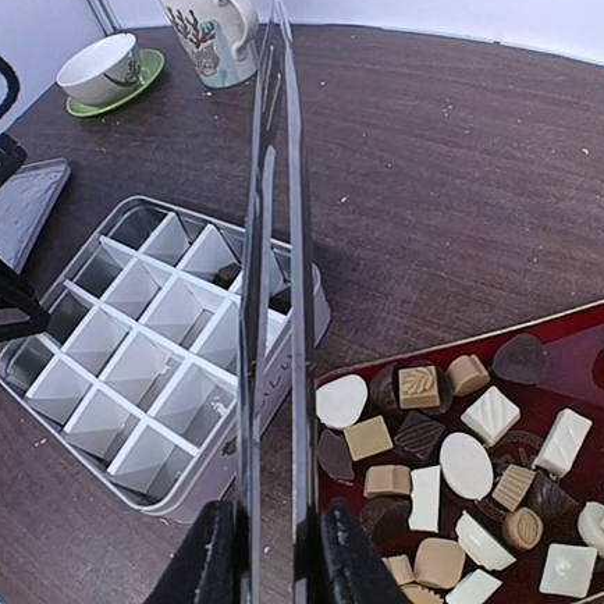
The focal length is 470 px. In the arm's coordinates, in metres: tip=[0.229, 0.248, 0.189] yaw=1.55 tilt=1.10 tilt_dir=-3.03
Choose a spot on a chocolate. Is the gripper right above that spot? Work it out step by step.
Chocolate: at (519, 361)
Going straight down, the gripper lands at: (276, 519)
Error right in the image ~ 0.107 m
Error up in the image ~ 0.094 m
Image right, in the arm's axes = (cos(yaw), sin(yaw)) = (cos(1.55), sin(1.55)) = (0.021, 1.000)
Image up, in the arm's axes = (-sin(yaw), cos(yaw)) = (-1.000, 0.021)
Move = error right * image right + error up * image up = 0.107 * (0.021, 1.000) + 0.094 * (-1.000, 0.021) = (-0.092, 0.109) m
Goal = tip + move = (0.229, 0.248) + (-0.092, 0.109) = (0.137, 0.357) m
Length of the move = sqrt((-0.092)**2 + 0.109**2) = 0.143 m
Lined up (within 0.02 m)? 0.143 >= 0.02, so no
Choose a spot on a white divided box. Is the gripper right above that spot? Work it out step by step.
White divided box: at (130, 375)
Going straight down, the gripper lands at: (276, 519)
Error right in the image ~ -0.136 m
Error up in the image ~ 0.115 m
Image right, in the arm's axes = (cos(yaw), sin(yaw)) = (cos(1.55), sin(1.55)) = (0.021, 1.000)
Image up, in the arm's axes = (-sin(yaw), cos(yaw)) = (-1.000, 0.021)
Move = error right * image right + error up * image up = -0.136 * (0.021, 1.000) + 0.115 * (-1.000, 0.021) = (-0.118, -0.134) m
Goal = tip + move = (0.229, 0.248) + (-0.118, -0.134) = (0.111, 0.114) m
Length of the move = sqrt((-0.118)**2 + (-0.134)**2) = 0.179 m
Lined up (within 0.02 m)? 0.179 >= 0.02, so no
